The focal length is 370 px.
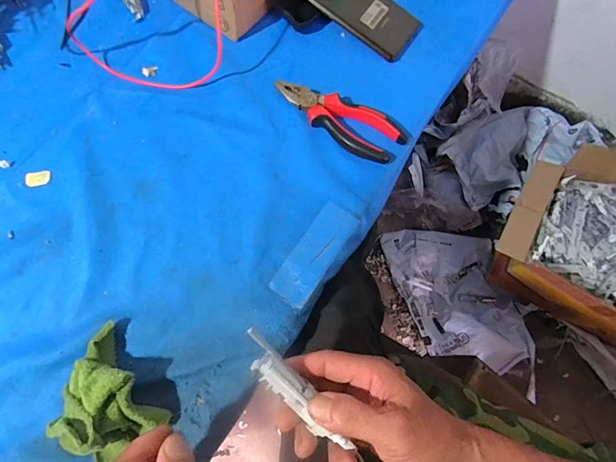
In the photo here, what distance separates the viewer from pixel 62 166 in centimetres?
40.6

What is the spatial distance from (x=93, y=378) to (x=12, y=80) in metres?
0.38

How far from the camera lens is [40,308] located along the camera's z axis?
35.7 centimetres

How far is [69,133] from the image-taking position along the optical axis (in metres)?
0.42

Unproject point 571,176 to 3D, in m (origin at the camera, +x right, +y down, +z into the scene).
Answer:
(0.627, -0.130, 0.870)

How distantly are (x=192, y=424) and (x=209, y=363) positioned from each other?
0.172 feet

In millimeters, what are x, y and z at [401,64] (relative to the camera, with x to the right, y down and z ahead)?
(117, -209, 458)

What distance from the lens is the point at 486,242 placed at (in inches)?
39.51

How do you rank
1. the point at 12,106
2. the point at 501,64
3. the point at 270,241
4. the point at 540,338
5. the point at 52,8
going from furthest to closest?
the point at 540,338 > the point at 501,64 > the point at 52,8 > the point at 12,106 > the point at 270,241

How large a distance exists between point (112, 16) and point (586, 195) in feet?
3.34

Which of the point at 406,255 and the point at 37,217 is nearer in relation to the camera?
the point at 37,217

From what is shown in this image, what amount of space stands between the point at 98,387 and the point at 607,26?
1.04 metres

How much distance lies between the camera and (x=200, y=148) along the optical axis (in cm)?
41.0

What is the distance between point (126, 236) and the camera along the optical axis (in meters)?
0.38

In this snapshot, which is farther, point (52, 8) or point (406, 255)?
point (406, 255)

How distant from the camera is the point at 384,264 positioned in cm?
100.9

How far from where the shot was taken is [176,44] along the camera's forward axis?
460 mm

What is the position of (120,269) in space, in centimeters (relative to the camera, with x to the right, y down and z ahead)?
(-18.9, 3.9, 36.9)

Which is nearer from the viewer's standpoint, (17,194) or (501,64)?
(17,194)

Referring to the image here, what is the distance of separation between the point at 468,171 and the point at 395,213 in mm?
224

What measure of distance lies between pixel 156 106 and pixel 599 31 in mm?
887

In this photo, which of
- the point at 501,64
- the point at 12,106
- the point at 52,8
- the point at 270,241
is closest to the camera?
the point at 270,241

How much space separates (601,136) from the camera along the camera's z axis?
2.752 ft
